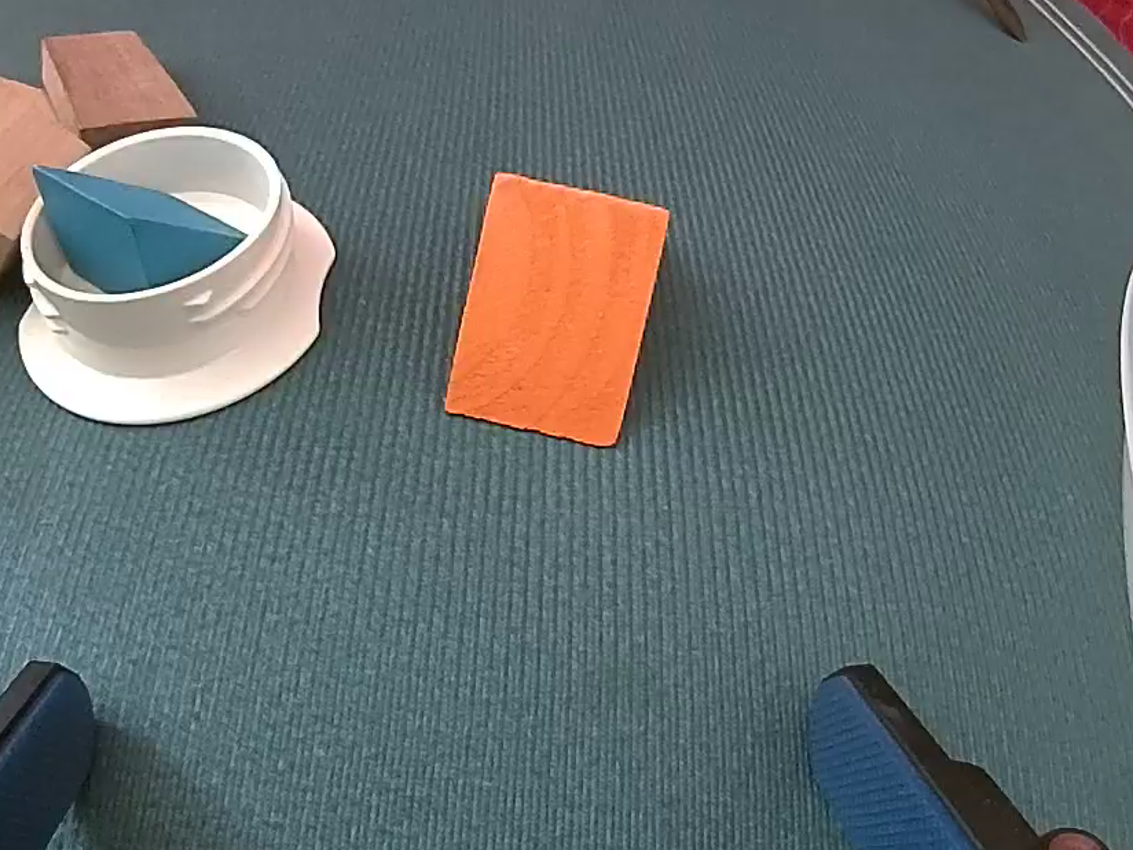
> Would the lone orange wedge make it through a 10 millimetres-wide passage?
No.
